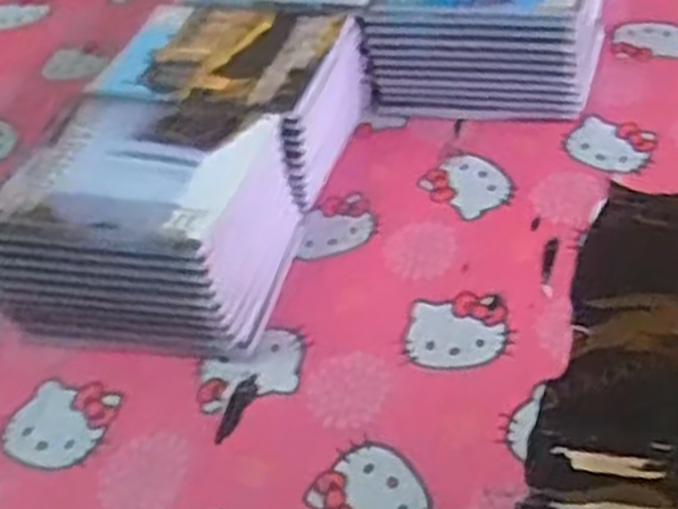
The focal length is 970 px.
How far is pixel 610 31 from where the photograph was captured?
3.359ft

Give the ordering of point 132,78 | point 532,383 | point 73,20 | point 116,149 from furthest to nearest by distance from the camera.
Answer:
1. point 73,20
2. point 132,78
3. point 116,149
4. point 532,383

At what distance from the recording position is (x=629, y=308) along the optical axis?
0.751 meters

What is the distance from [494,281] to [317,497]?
0.227m

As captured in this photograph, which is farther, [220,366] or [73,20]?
[73,20]

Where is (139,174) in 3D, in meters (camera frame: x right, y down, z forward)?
(-0.154, -0.064, 0.779)

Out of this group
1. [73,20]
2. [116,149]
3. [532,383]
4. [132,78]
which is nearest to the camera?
[532,383]

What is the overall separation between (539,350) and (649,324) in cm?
8.9

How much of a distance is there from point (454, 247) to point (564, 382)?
16.7cm

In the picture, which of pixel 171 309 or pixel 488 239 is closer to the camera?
pixel 171 309

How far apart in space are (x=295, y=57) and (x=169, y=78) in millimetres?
112

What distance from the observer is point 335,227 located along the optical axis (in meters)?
0.870

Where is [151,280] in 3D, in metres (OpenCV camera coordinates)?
(-0.136, 0.017, 0.741)

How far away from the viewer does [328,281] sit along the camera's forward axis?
82.9cm

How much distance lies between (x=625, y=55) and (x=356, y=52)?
295mm

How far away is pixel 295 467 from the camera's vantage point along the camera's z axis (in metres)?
0.703

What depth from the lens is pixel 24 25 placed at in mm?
1244

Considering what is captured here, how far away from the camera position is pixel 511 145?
911mm

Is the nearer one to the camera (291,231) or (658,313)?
(658,313)

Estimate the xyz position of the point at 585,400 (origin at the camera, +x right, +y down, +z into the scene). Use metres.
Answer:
(0.178, 0.105, 0.699)

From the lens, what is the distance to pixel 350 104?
3.133 feet

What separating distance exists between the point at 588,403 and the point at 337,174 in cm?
33.1

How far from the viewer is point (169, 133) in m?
0.806
